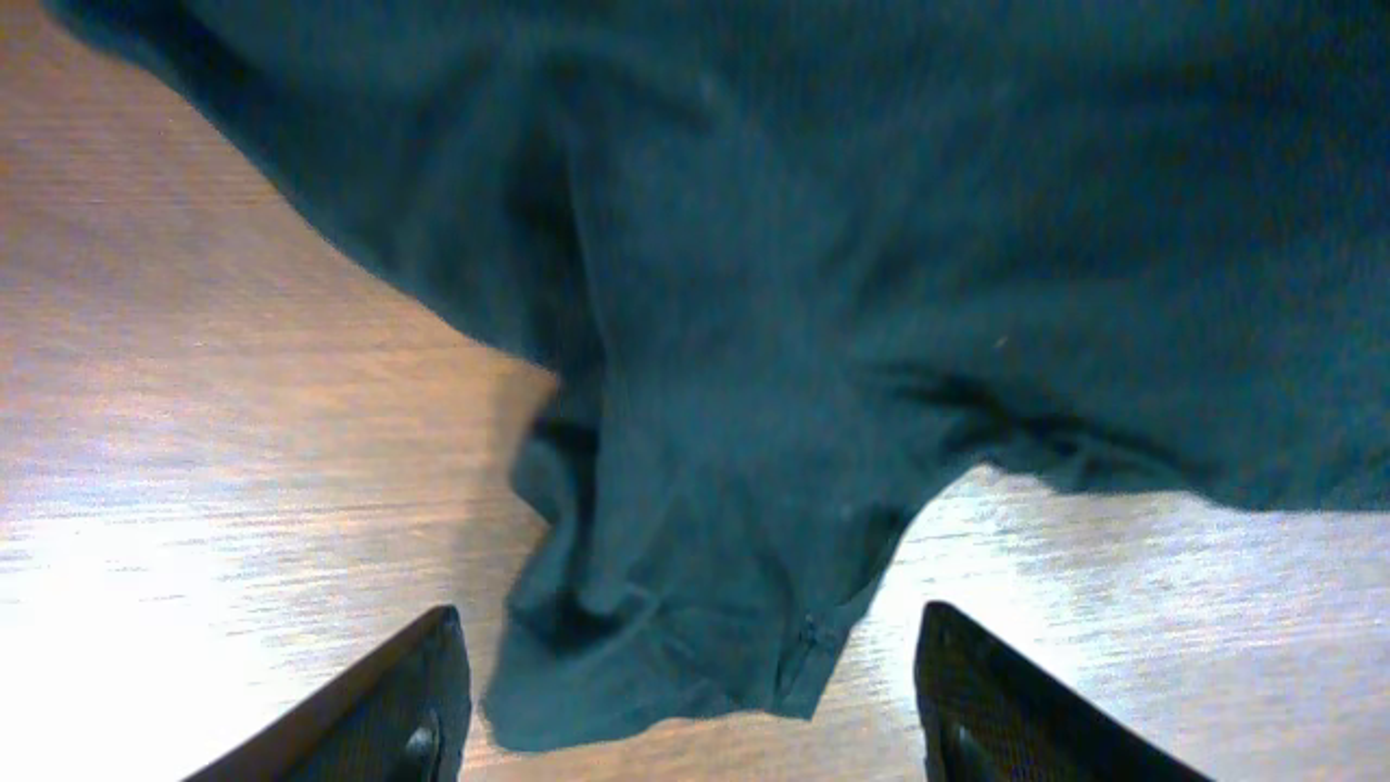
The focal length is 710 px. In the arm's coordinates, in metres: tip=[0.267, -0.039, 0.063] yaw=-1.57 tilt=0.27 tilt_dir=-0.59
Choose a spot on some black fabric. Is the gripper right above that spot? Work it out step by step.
Black fabric: pixel (891, 242)
Spot straight below the gripper: (648, 474)
Offset right in the picture ≈ 0.057 m
Offset up in the picture ≈ 0.051 m
Picture right, in the arm's axes = (cos(yaw), sin(yaw)) = (cos(-1.57), sin(-1.57)) = (0.001, -1.000)
Picture up, in the arm's axes = (-sin(yaw), cos(yaw)) = (1.000, 0.001)
Move = offset right · picture right + offset up · picture up = 0.057 · (0.001, -1.000) + 0.051 · (1.000, 0.001) = (0.051, -0.057) m
Target = tip + move = (0.267, -0.039) + (0.051, -0.057) = (0.318, -0.096) m
Length of the move = √(0.051² + (-0.057)²) = 0.076 m
Lined up (within 0.02 m)? 0.076 ≥ 0.02, so no
